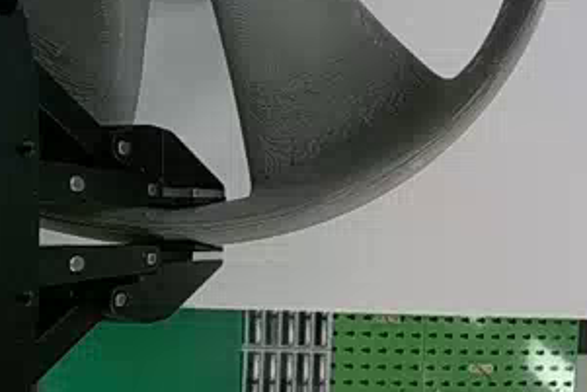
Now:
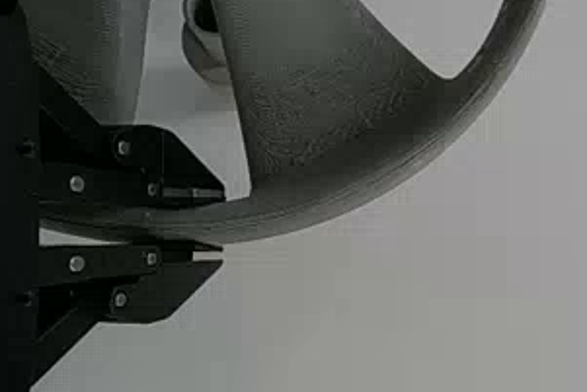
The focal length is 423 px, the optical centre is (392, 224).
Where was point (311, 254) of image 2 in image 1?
hidden
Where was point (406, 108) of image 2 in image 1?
moved
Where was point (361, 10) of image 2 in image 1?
moved
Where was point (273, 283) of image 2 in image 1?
hidden
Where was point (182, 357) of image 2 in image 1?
hidden
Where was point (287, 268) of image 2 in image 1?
hidden
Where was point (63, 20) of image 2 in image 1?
moved
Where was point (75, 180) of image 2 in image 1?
on the gripper
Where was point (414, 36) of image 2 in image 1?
out of view
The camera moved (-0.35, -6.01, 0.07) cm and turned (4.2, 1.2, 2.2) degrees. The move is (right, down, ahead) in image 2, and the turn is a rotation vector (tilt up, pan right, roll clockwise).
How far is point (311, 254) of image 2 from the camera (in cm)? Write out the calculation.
In image 1: hidden, so can't triangulate
Depth by eye ~ 36.5 cm
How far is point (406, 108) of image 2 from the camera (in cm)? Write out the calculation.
In image 1: it moved, so can't triangulate
Depth by eye ~ 16.2 cm
